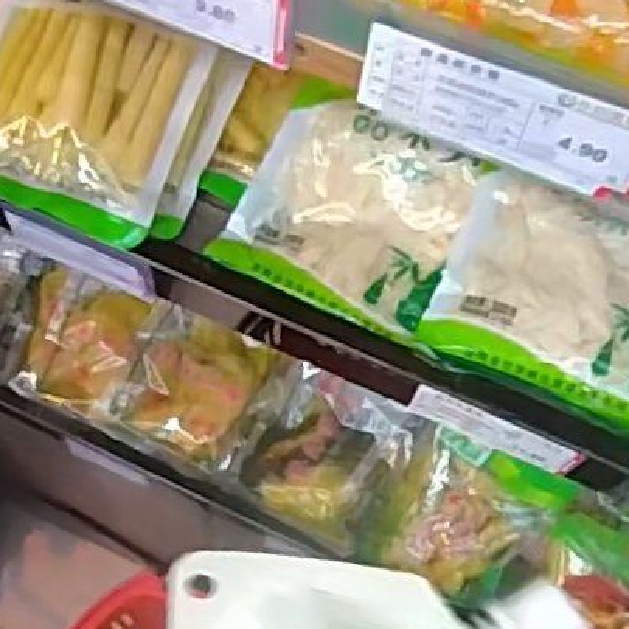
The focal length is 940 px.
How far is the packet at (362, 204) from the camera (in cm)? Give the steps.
Opposite edges: (255, 171), (448, 256)
Actual size: about 12.5 cm
Size in the image = sqrt((448 - 255)^2 + (256 - 171)^2) = 211 px
Distance = focal length * actual size / size in the image = 940 * 12.5 / 211 = 55.7 cm
